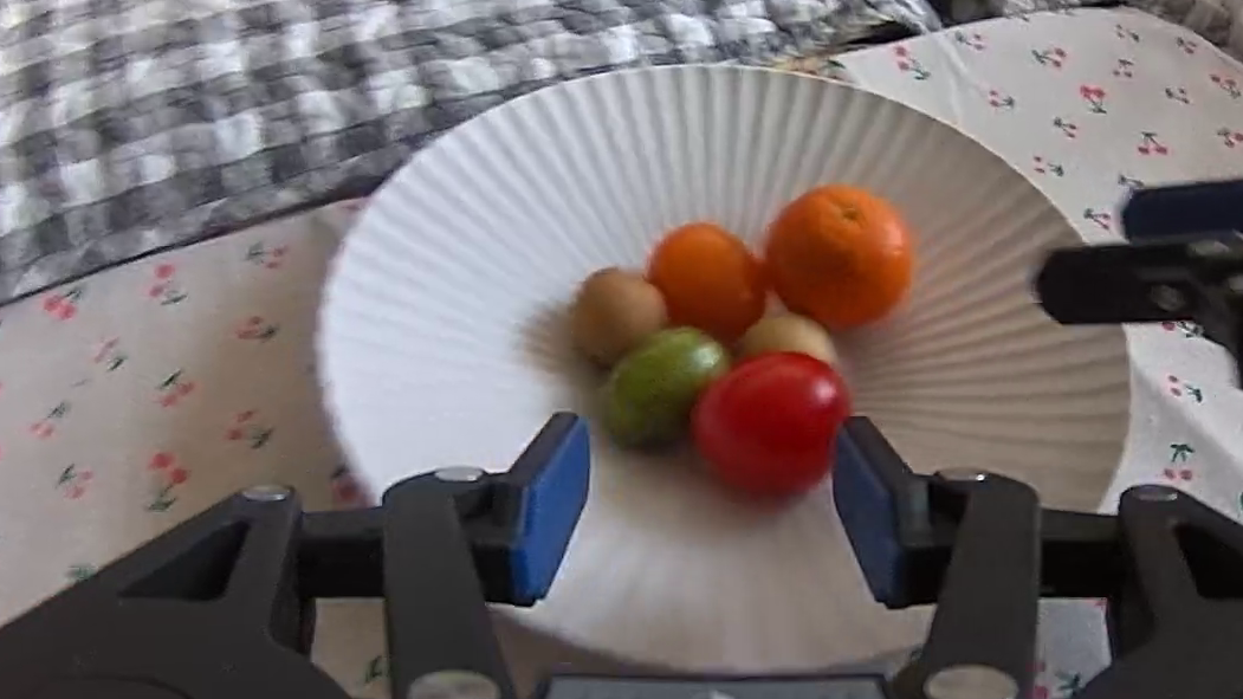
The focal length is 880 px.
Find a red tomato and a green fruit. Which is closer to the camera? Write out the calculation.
Red tomato: pixel (765, 422), depth ≈ 19.7 cm
Green fruit: pixel (653, 390), depth ≈ 21.7 cm
Compare the depths: 19.7 < 21.7
Closer to the camera: red tomato
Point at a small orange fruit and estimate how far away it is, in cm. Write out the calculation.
Pixel: (837, 251)
Edges: (775, 223), (906, 289)
Size in the image = √((906 − 775)² + (289 − 223)²) = 147 px
Real size ≈ 4.1 cm
Depth = focal length × real size / size in the image = 880 × 4.1 / 147 = 24.5 cm
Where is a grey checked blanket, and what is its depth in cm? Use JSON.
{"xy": [49, 70], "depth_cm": 26.2}
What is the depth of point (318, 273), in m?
0.271
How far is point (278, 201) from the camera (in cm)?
28.5
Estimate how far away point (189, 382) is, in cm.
23.1
